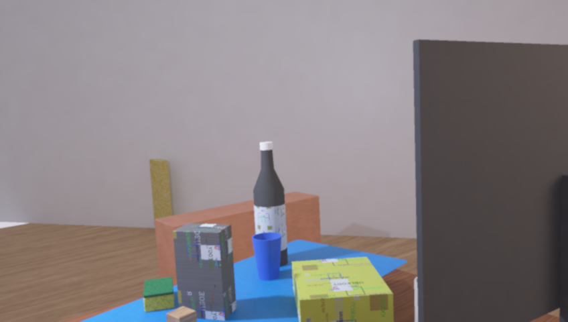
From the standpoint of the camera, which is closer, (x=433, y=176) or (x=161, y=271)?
(x=433, y=176)

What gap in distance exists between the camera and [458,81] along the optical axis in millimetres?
510

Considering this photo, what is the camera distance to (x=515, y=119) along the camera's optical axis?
566 millimetres

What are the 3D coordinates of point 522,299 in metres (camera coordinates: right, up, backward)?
(0.300, -0.174, -0.600)

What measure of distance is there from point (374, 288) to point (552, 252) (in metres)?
0.31

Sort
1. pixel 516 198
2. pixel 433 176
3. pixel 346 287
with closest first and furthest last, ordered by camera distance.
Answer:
pixel 433 176, pixel 516 198, pixel 346 287

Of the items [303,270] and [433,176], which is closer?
[433,176]

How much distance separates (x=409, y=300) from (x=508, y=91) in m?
0.51

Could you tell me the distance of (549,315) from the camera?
2.739 ft

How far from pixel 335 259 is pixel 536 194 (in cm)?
48.5

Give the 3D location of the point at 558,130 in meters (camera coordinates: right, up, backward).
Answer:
(0.354, 0.039, -0.614)

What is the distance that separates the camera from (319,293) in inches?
32.73

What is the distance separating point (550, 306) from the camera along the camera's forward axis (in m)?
0.63

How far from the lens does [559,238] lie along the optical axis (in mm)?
634

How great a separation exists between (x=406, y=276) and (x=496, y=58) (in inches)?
24.92

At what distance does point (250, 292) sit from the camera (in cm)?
100.8

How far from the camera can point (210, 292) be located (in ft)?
2.88

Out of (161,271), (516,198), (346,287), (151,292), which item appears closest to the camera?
(516,198)

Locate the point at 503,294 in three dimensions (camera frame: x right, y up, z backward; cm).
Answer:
(26.7, -16.2, -57.9)

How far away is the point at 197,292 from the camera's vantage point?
0.89m

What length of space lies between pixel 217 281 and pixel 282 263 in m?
0.31

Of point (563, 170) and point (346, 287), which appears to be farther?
point (346, 287)

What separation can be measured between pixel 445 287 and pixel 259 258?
59.1 centimetres
